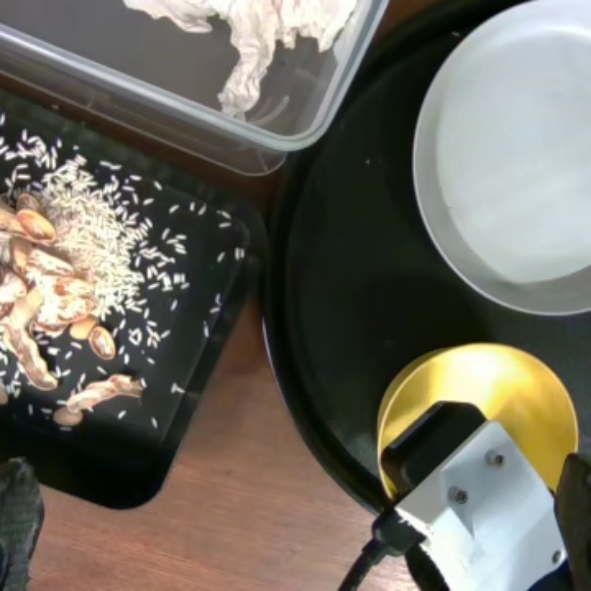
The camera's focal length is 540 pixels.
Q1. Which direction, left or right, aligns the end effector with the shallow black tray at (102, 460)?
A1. Left.

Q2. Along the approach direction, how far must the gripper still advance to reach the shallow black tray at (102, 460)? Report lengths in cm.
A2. Roughly 17.6 cm.

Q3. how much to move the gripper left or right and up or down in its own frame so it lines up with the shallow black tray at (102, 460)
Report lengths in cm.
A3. Left by 12.3 cm; down by 16.0 cm.

